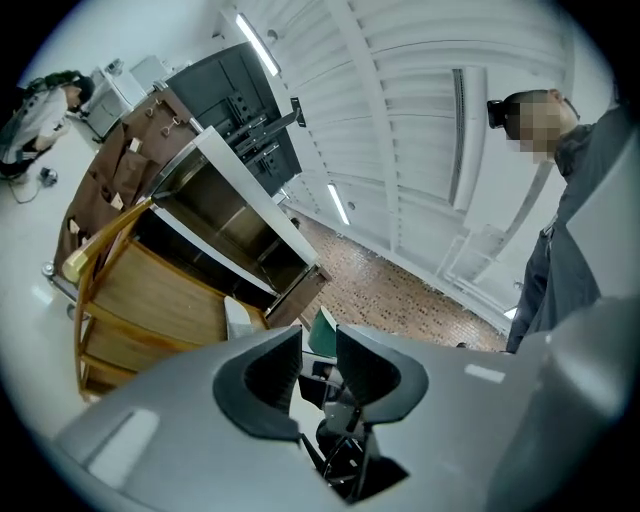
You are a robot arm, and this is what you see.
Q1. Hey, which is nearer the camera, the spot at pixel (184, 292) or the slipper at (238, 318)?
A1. the spot at pixel (184, 292)

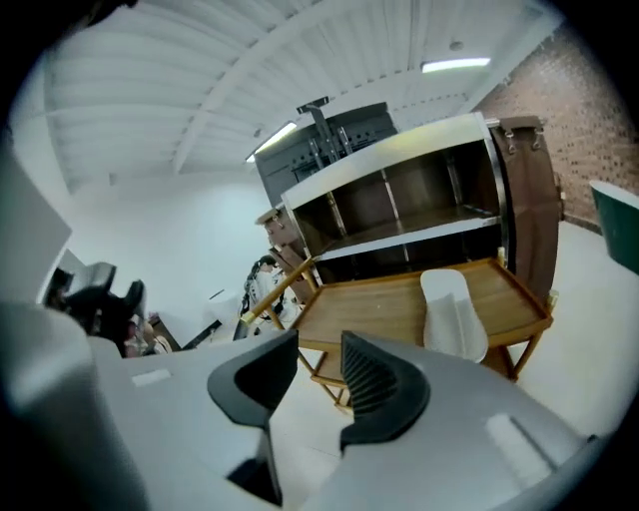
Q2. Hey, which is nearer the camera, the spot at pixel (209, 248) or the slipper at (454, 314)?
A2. the slipper at (454, 314)

